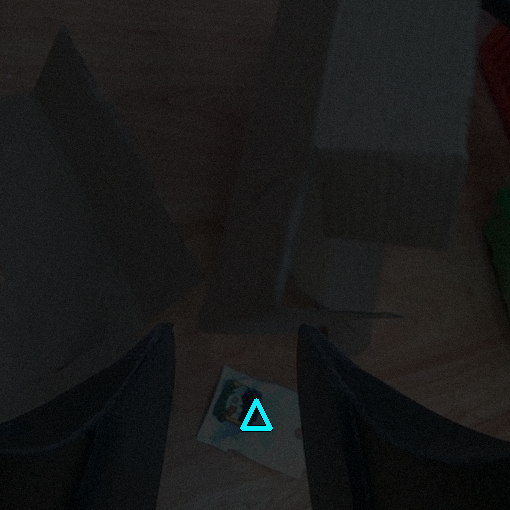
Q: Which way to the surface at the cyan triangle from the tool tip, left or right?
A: right
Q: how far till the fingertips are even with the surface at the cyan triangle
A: 4.6 cm
